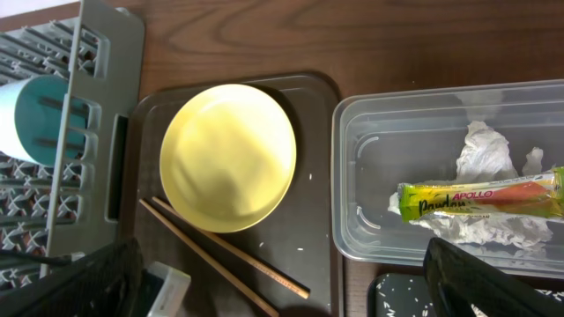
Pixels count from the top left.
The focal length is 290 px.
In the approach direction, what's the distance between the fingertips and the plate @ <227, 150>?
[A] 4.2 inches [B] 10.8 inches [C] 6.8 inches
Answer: B
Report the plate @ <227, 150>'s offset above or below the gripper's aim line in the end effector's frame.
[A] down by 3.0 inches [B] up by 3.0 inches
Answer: A
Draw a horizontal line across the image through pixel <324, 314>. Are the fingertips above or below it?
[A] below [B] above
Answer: B
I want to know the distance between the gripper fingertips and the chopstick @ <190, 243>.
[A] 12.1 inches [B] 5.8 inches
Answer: A
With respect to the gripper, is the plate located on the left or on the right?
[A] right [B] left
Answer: B
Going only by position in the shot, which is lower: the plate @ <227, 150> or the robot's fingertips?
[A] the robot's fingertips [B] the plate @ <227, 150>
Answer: A
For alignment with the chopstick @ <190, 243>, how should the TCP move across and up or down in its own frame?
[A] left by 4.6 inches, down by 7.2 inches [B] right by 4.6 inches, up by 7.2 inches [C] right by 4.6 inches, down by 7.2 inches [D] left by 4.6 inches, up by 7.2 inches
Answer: A
